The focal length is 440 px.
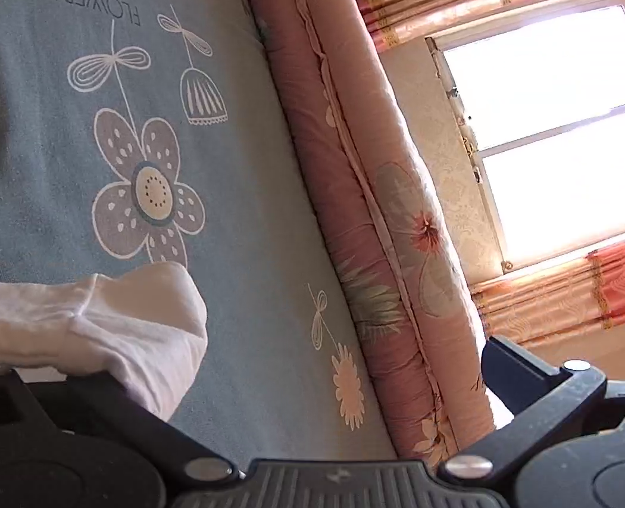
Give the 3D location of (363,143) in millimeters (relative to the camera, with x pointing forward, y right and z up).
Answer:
(792, 93, 201)

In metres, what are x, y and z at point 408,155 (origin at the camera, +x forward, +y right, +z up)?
(0.794, 0.177, 0.181)

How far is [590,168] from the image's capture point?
210.8cm

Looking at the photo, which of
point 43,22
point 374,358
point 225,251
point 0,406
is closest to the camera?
point 0,406

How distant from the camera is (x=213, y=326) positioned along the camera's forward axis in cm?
41.0

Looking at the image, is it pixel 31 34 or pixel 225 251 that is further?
pixel 225 251

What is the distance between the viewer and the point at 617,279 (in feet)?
6.559

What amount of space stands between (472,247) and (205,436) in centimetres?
217.4

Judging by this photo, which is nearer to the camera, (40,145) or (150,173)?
(40,145)

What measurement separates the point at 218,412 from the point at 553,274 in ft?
7.065

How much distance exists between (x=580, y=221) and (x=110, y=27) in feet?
8.172

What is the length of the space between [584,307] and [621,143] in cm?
96.3

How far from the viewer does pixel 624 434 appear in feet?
0.193

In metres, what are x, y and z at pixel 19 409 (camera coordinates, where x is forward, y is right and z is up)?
(0.069, -0.058, -0.031)

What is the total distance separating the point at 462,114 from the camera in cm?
218.3

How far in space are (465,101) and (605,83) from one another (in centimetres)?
87.3

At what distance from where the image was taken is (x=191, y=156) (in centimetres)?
45.3

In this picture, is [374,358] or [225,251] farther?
[374,358]

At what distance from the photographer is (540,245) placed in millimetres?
2266

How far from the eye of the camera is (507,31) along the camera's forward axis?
6.784 ft

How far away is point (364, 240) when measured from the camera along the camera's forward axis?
2.634 ft

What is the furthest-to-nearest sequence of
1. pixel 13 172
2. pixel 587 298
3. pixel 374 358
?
pixel 587 298 > pixel 374 358 > pixel 13 172
